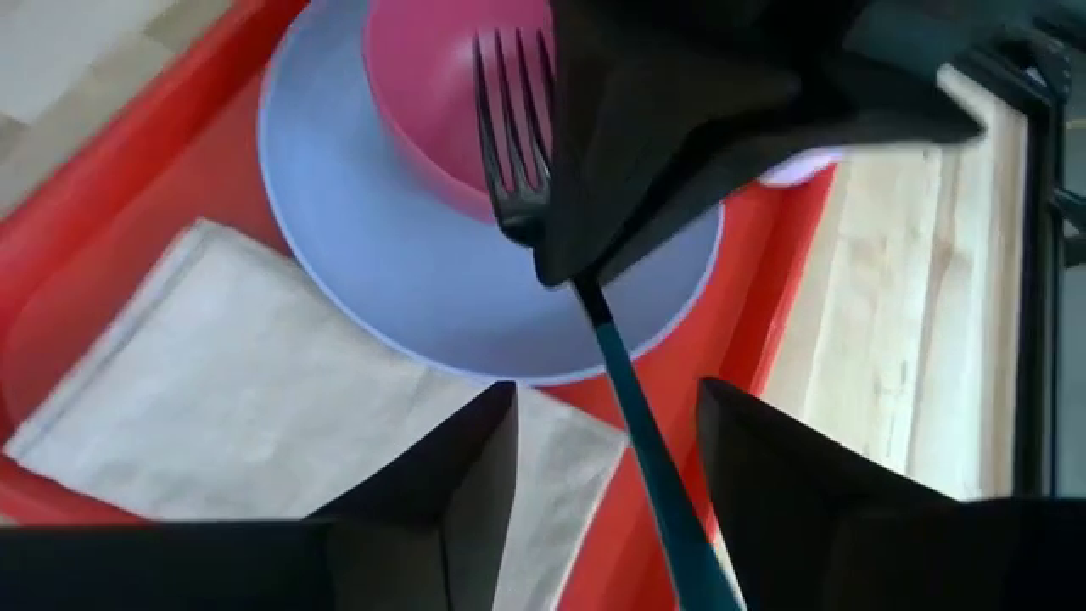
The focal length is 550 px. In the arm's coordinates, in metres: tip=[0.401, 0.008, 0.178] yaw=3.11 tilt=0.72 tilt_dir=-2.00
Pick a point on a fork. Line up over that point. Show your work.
Fork: at (681, 528)
Where the gripper would land: (606, 401)
Offset right in the image ≈ 0.002 m
Offset up in the image ≈ -0.022 m
Image right, in the arm's axes = (cos(yaw), sin(yaw)) = (cos(3.11), sin(3.11)) = (-1.000, 0.032)
Image up, in the arm's axes = (-sin(yaw), cos(yaw)) = (-0.032, -1.000)
Move = offset right × image right + offset up × image up = 0.002 × (-1.000, 0.032) + (-0.022) × (-0.032, -1.000) = (-0.001, 0.022) m
Goal = tip + move = (0.401, 0.008) + (-0.001, 0.022) = (0.400, 0.030) m
Distance to move = √((-0.001)² + 0.022²) = 0.022 m
Lined up already (within 0.02 m)? 0.022 ≥ 0.02, so no
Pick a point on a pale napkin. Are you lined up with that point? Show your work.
Pale napkin: at (235, 406)
Where the gripper would land: (606, 401)
Offset right in the image ≈ -0.099 m
Offset up in the image ≈ 0.014 m
Image right, in the arm's axes = (cos(yaw), sin(yaw)) = (cos(3.11), sin(3.11)) = (-1.000, 0.032)
Image up, in the arm's axes = (-sin(yaw), cos(yaw)) = (-0.032, -1.000)
Move = offset right × image right + offset up × image up = -0.099 × (-1.000, 0.032) + 0.014 × (-0.032, -1.000) = (0.099, -0.017) m
Goal = tip + move = (0.401, 0.008) + (0.099, -0.017) = (0.500, -0.009) m
Distance to move = √(0.099² + (-0.017)²) = 0.100 m
Lined up (within 0.02 m)? 0.100 ≥ 0.02, so no
